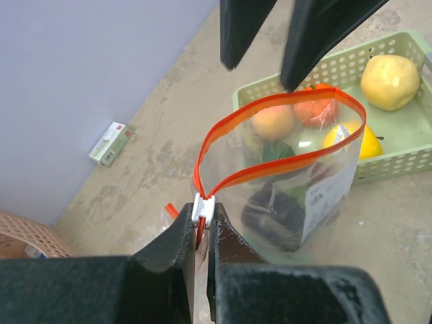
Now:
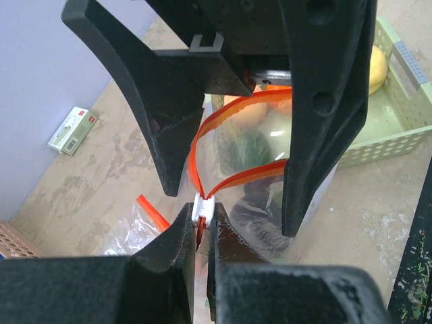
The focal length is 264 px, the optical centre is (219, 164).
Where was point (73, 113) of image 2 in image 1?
[111, 127]
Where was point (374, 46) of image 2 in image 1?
[405, 58]
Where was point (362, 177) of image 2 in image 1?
[395, 191]
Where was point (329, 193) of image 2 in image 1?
[358, 206]
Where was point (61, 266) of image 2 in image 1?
on the gripper
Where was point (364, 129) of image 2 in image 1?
[394, 141]
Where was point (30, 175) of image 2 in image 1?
[71, 183]
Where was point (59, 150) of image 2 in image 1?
[98, 161]
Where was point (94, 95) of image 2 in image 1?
[131, 111]
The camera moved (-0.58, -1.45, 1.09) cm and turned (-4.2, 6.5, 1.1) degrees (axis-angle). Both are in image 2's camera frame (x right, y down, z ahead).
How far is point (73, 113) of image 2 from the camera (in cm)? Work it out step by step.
In image 1: (111, 127)
Lens distortion: small
Without the rotation = (111, 127) rotated by (4.2, -6.5, -1.1) degrees = (71, 107)
Shift in y = 107 - 113 = -6 px, too small to triangulate
Depth: about 62.1 cm
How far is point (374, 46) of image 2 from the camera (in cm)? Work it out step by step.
In image 1: (405, 58)
Lens distortion: small
Without the rotation = (405, 58) rotated by (4.2, -6.5, -1.1) degrees = (366, 40)
Shift in x = 366 - 374 = -8 px, too small to triangulate
Depth: about 38.8 cm
